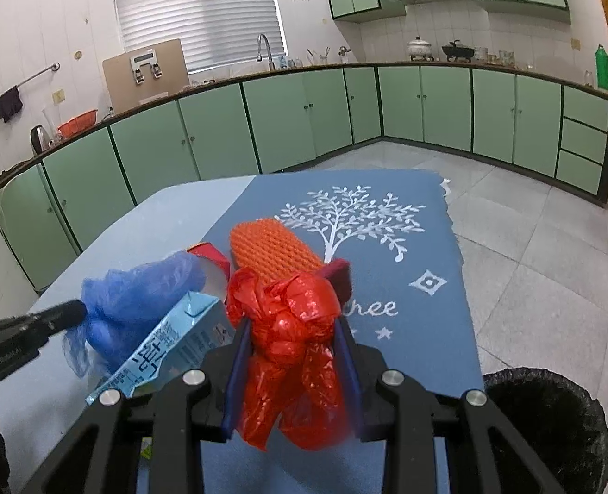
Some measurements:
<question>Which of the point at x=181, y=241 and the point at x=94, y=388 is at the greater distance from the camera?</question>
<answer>point at x=181, y=241</answer>
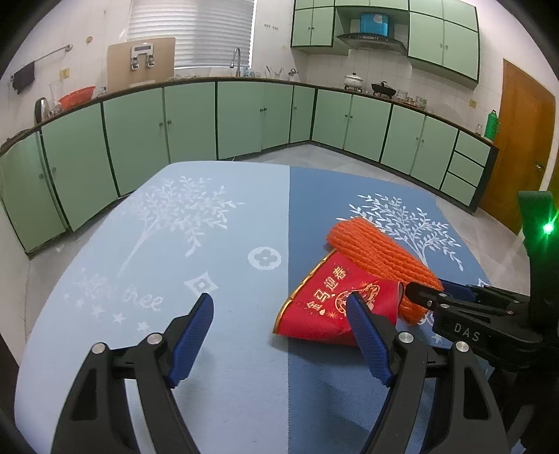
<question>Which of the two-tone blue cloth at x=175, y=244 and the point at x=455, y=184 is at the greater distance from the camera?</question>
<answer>point at x=455, y=184</answer>
